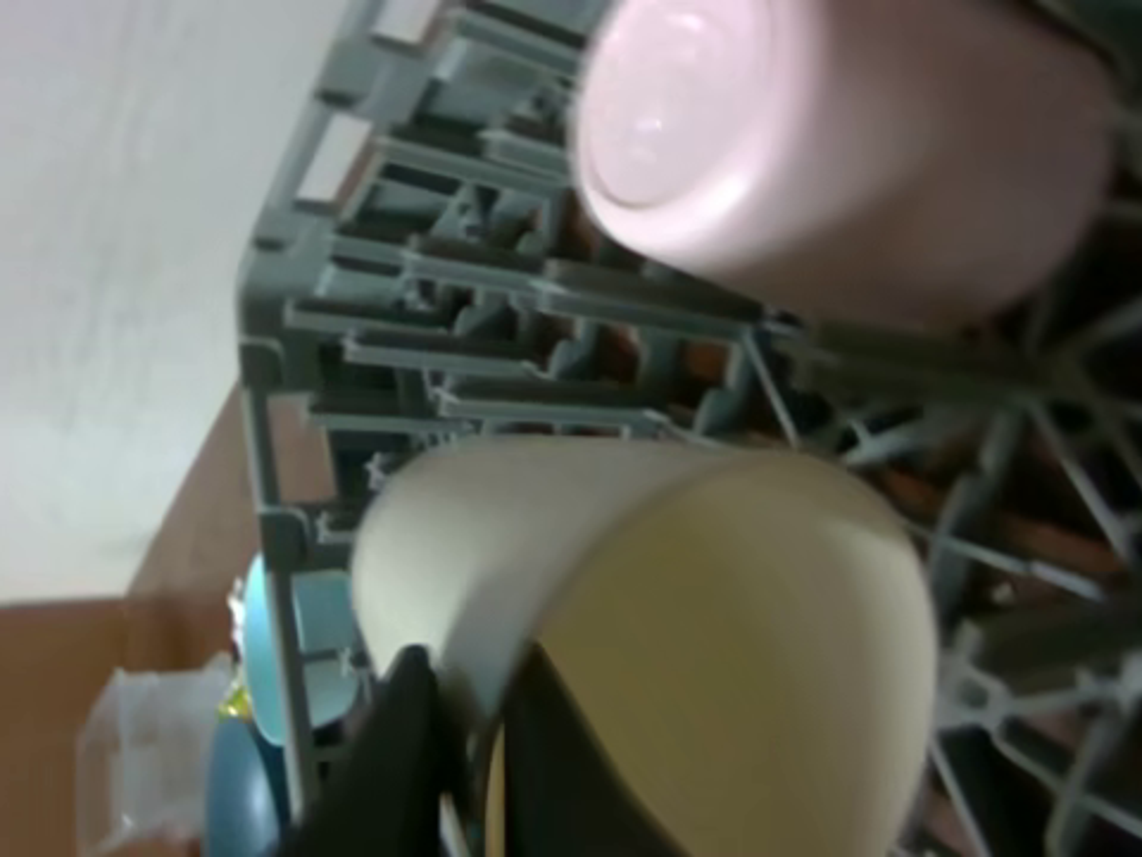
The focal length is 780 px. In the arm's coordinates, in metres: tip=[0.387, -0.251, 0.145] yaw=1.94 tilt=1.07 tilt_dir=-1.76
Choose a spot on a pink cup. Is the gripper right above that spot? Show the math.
Pink cup: pixel (843, 151)
Where the gripper would land: (1016, 601)
Gap right in the picture ≈ 0.015 m (measured parallel to the ground, though from here the point appears left of the landing spot)
Gap up in the picture ≈ 0.079 m
Picture right, in the arm's axes = (cos(yaw), sin(yaw)) = (cos(1.94), sin(1.94)) = (-0.361, 0.933)
Picture up, in the arm's axes = (-sin(yaw), cos(yaw)) = (-0.933, -0.361)
Move = gap right * picture right + gap up * picture up = 0.015 * (-0.361, 0.933) + 0.079 * (-0.933, -0.361) = (-0.079, -0.015) m
Goal = tip + move = (0.387, -0.251) + (-0.079, -0.015) = (0.308, -0.266) m
Distance to move = sqrt((-0.079)^2 + (-0.015)^2) = 0.080 m
Lined up (within 0.02 m)? 0.080 >= 0.02, so no
